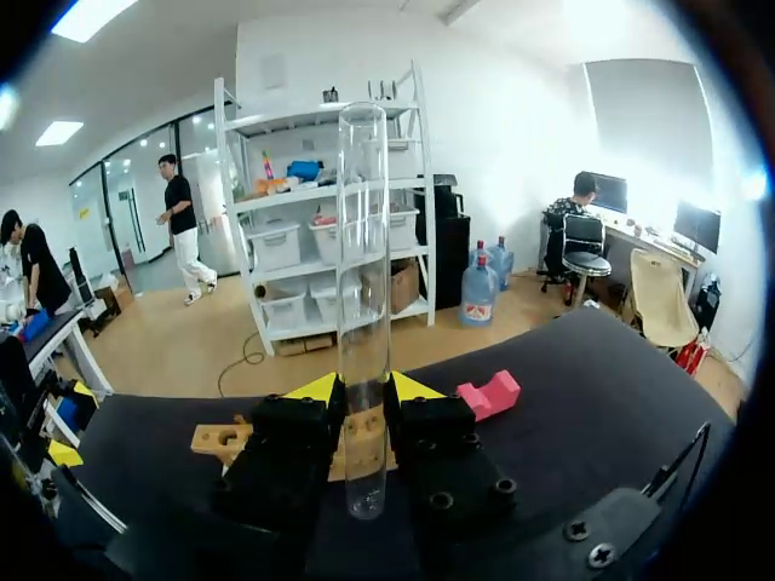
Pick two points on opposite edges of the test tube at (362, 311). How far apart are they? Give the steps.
Physical size ≈ 2.0 cm
Endpoints: (338, 311), (389, 311)
Size in pixels = 389 - 338 = 51 px
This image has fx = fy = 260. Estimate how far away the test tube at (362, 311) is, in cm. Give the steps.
Depth = focal length · physical size / size in pixels = 260 · 2.0 / 51 = 10.2 cm
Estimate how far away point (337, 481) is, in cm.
22.2
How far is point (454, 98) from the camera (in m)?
1.591
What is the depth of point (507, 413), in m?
0.280
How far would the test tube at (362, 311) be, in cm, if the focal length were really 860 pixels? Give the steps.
Depth = focal length · physical size / size in pixels = 860 · 2.0 / 51 = 33.7 cm
